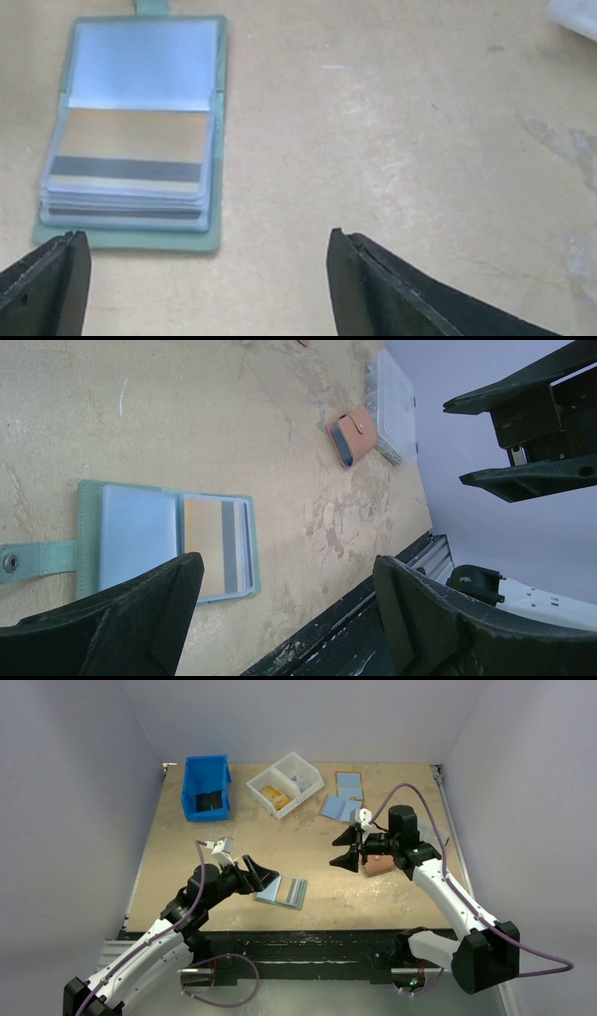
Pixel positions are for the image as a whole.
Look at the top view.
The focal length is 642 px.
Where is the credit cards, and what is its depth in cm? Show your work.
Pixel: (130, 171)
Edge pixels: (48, 166), (210, 171)
Apparent size = √((210 − 48)² + (171 − 166)²) = 162 px
Real size ≈ 9.3 cm
Distance from the camera = focal length × real size / apparent size = 642 × 9.3 / 162 = 36.9 cm
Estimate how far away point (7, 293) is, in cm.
9.8
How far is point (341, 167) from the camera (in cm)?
38.0
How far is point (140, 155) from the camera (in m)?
0.370
